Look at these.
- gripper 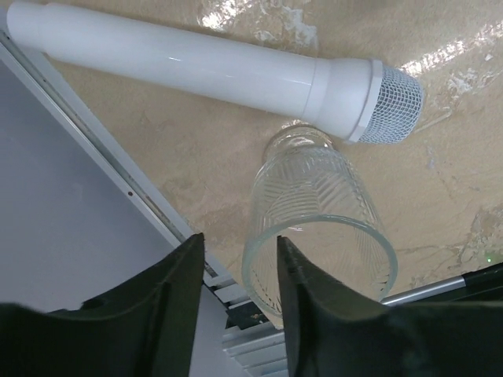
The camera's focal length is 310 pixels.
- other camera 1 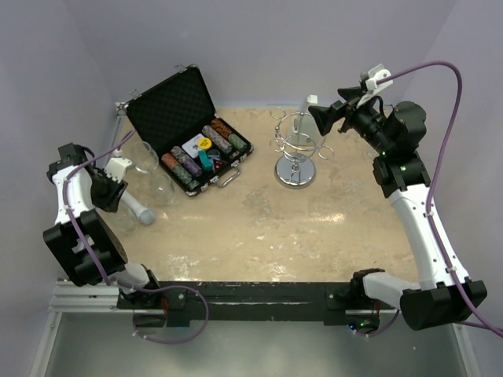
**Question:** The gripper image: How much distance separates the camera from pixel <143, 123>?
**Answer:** 220 millimetres

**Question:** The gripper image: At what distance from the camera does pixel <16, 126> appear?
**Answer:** 227 millimetres

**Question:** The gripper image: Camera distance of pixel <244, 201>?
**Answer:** 252 millimetres

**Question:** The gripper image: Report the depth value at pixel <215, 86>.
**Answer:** 172 millimetres

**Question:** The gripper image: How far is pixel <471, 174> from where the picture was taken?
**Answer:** 228 millimetres

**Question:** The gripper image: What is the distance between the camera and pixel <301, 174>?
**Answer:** 159 millimetres

